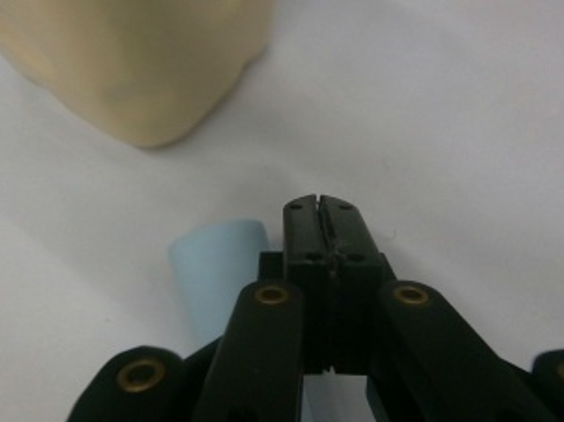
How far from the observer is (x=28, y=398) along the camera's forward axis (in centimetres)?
11.9

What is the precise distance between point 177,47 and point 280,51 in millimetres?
71

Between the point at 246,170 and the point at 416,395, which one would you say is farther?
the point at 246,170

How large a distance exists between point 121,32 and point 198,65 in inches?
1.31

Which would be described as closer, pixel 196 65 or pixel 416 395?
pixel 416 395

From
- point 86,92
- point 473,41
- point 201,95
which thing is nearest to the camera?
point 86,92

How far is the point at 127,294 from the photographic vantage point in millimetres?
133

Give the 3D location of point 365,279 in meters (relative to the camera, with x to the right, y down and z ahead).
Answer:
(0.016, 0.013, 0.077)

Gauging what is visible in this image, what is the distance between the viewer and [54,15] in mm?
88

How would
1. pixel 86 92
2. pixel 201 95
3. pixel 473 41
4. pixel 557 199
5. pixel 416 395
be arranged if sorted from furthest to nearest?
pixel 473 41, pixel 557 199, pixel 201 95, pixel 86 92, pixel 416 395

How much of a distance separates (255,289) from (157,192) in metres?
0.086

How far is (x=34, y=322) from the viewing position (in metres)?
0.127

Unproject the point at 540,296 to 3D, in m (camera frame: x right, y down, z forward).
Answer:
(0.093, 0.031, 0.147)

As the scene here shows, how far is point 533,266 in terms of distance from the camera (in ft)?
0.494

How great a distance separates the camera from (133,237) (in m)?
0.140

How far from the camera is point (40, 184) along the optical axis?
0.143 m

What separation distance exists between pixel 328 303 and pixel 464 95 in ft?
0.450

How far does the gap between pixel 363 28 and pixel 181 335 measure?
0.150 meters

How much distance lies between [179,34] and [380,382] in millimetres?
98

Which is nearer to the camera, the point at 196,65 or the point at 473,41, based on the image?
the point at 196,65

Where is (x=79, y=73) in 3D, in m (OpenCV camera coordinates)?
(-0.054, -0.037, 0.106)

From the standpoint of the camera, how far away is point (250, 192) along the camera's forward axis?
150 millimetres

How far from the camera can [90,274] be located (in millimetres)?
134
